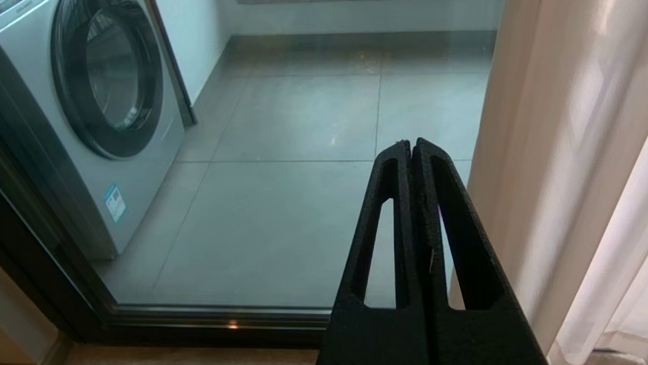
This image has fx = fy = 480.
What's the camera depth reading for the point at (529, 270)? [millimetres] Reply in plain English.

666 mm from the camera.

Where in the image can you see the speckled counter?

I'd need a view that shows the speckled counter, and this one doesn't.

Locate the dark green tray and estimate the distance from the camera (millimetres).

The camera can't see the dark green tray from here.

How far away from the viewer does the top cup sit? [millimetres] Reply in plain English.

I can't spot any top cup.

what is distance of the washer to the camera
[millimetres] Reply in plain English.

999 mm, roughly.

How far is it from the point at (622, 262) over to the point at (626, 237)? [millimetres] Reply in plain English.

About 53 mm apart.

